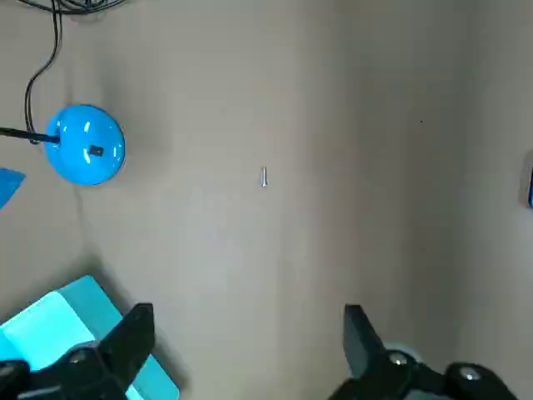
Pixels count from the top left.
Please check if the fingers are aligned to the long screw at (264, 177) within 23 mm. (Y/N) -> N
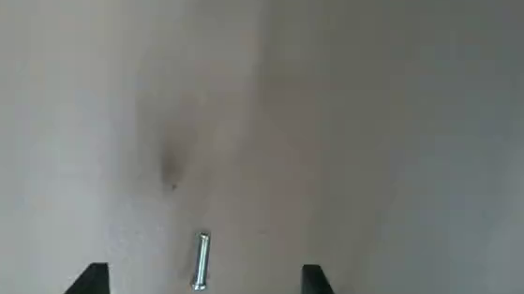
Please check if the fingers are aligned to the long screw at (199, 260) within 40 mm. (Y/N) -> Y
